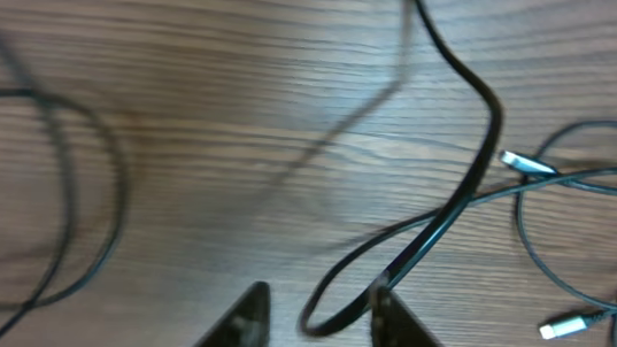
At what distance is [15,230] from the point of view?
0.751ft

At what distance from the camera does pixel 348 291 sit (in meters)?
0.244

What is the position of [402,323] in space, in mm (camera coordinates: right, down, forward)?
(18, 29, 71)

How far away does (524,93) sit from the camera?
0.217 metres

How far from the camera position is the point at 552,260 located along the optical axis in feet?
0.798

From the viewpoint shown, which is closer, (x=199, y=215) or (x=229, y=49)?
(x=229, y=49)

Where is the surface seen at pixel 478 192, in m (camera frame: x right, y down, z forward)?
(0.108, 0.012, 0.231)

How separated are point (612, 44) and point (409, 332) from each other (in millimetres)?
243

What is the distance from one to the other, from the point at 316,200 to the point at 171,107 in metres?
0.099

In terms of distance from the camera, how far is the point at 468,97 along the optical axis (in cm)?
21.7

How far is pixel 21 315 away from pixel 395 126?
26.0 cm

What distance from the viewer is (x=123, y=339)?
248 mm

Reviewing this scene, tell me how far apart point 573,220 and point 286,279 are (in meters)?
0.193

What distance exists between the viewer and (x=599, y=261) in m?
0.244

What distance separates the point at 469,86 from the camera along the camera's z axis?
21.6 cm

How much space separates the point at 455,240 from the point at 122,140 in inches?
8.36

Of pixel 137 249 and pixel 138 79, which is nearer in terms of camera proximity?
pixel 138 79

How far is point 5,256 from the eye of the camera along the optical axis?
232 millimetres

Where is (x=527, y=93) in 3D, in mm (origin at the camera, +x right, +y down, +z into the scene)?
(132, -48, 217)

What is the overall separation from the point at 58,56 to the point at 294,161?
0.141 m
